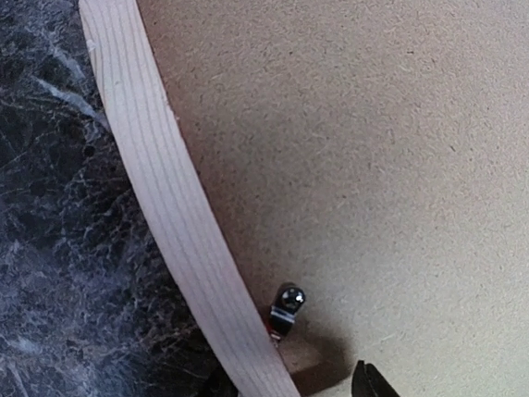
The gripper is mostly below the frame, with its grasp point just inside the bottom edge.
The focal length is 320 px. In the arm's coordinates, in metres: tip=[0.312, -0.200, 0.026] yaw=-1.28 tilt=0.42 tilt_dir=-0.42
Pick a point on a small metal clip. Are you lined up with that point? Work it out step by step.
Small metal clip: at (290, 298)
Spot straight below the gripper: (295, 380)
Offset right in the image: about 0.001 m
Offset up in the image: about 0.026 m
Image right, in the arm's axes = (cos(yaw), sin(yaw)) = (cos(-1.28), sin(-1.28)) = (0.287, -0.958)
Image up, in the arm's axes = (-sin(yaw), cos(yaw)) = (0.958, 0.287)
Move = offset right * image right + offset up * image up = 0.001 * (0.287, -0.958) + 0.026 * (0.958, 0.287) = (0.025, 0.007) m
Target = tip + move = (0.312, -0.200) + (0.025, 0.007) = (0.337, -0.193) m
Distance to move = sqrt(0.025^2 + 0.007^2) = 0.026 m
Lined up (within 0.02 m)? 0.026 >= 0.02, so no
